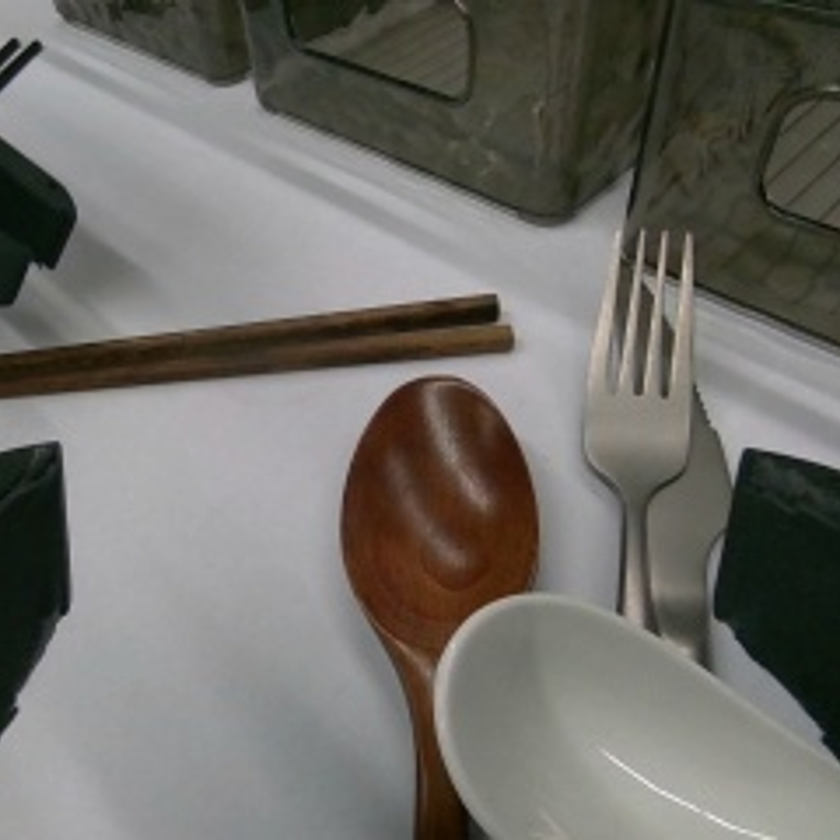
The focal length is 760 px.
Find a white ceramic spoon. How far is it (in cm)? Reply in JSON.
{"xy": [600, 743], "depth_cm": 12.0}
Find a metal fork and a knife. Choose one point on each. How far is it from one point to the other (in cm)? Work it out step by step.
Metal fork: pixel (638, 414), depth ≈ 17.6 cm
Knife: pixel (694, 498), depth ≈ 16.3 cm
Gap across the image ≈ 1.9 cm
Depth gap = 17.6 − 16.3 = 1.3 cm
Straight-line distance = √(gap across the image² + depth gap²) = √(1.9² + 1.3²) = 2.3 cm
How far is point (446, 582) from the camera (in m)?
0.150
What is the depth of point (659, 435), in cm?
17.2
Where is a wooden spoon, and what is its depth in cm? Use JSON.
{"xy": [442, 498], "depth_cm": 15.8}
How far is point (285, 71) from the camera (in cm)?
28.6
